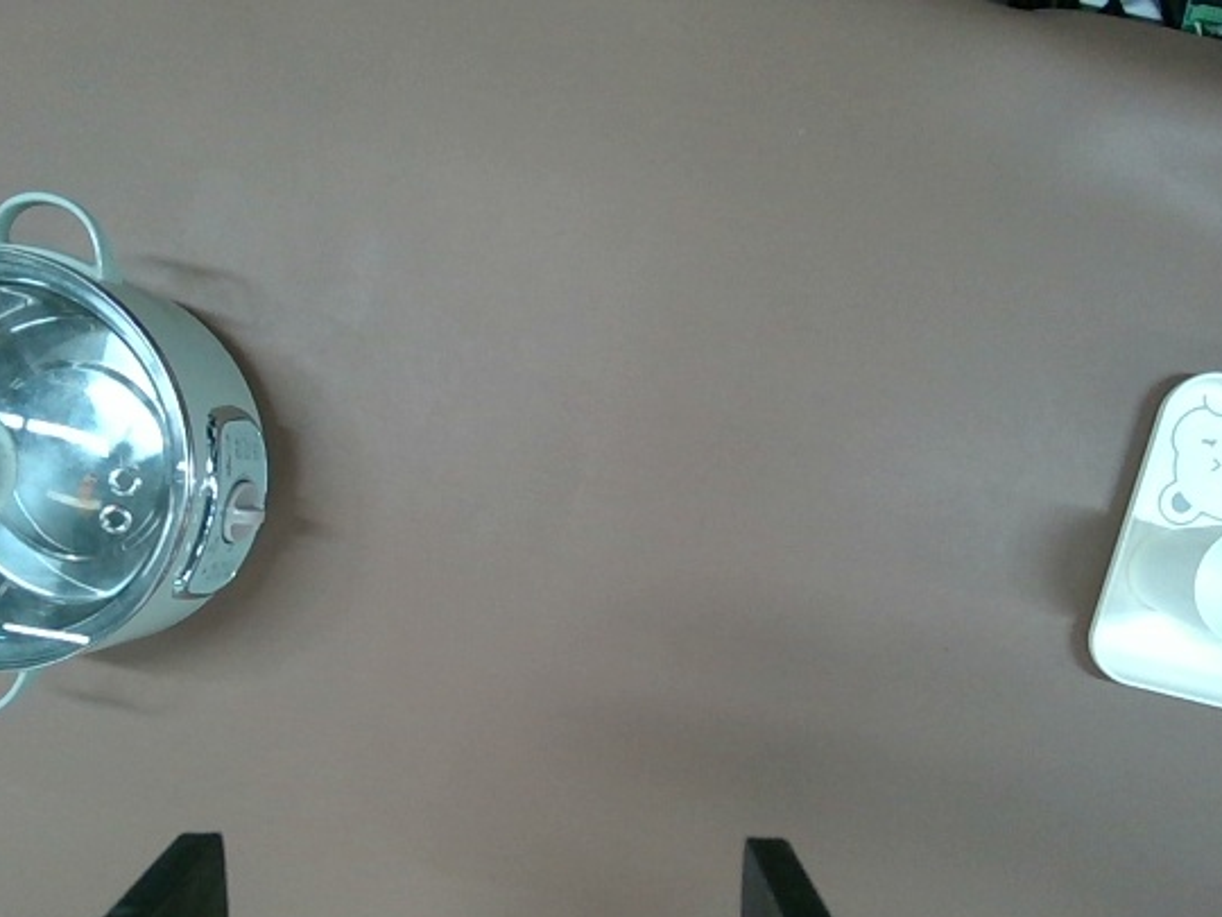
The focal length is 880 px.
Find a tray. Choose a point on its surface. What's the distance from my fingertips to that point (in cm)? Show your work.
Where the fingertips would meet: at (483, 885), depth ≈ 16.4 cm
Tray: at (1164, 644), depth ≈ 60.6 cm
Ahead = object depth − fingertip depth = 60.6 − 16.4 = 44.2 cm
Right of the fingertips ≈ 44.6 cm
Down from the fingertips ≈ 0.1 cm
Straight-line distance = √(ahead² + right² + down²) = √(44.2² + 44.6² + 0.1²) = 62.8 cm
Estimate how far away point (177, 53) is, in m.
0.604
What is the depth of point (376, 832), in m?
0.650
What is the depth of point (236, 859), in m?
0.656
